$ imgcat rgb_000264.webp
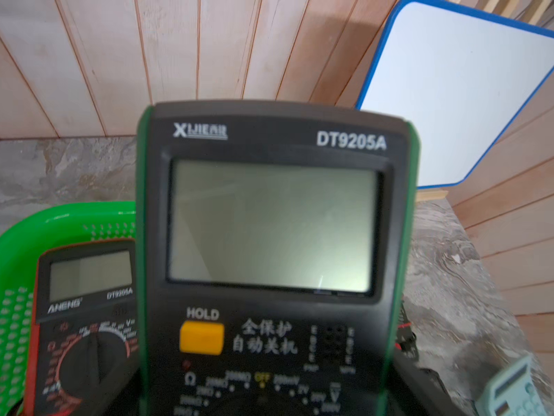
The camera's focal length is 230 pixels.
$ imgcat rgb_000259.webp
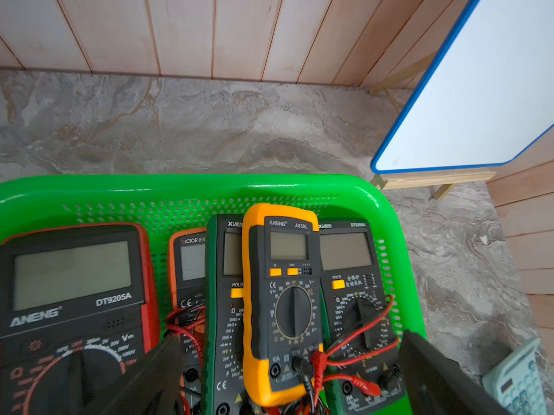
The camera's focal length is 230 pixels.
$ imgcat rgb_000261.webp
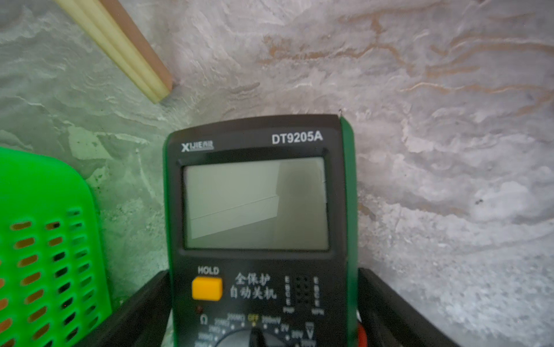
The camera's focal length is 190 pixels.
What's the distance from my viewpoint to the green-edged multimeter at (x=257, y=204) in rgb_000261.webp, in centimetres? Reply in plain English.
The depth is 8.2 centimeters.

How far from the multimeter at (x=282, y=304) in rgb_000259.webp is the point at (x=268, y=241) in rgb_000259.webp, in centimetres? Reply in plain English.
Best guess: 4.6 centimeters.

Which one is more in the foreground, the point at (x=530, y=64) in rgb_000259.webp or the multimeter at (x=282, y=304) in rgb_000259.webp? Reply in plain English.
The multimeter at (x=282, y=304) in rgb_000259.webp, by the look of it.

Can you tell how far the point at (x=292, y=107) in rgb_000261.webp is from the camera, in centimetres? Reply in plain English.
Around 10.6 centimeters.

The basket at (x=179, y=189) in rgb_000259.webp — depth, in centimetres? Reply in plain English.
19.5 centimeters from the camera.

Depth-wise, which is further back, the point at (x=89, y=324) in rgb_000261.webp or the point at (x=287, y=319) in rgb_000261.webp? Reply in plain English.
The point at (x=89, y=324) in rgb_000261.webp is further away.

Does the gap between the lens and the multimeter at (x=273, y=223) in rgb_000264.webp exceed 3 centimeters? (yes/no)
yes

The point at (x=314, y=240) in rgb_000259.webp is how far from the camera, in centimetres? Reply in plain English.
20.8 centimeters, roughly.

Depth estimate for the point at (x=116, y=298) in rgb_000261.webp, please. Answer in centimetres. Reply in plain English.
Maybe 13.0 centimeters.

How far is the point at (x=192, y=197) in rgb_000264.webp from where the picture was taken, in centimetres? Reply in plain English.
6.3 centimeters or so.

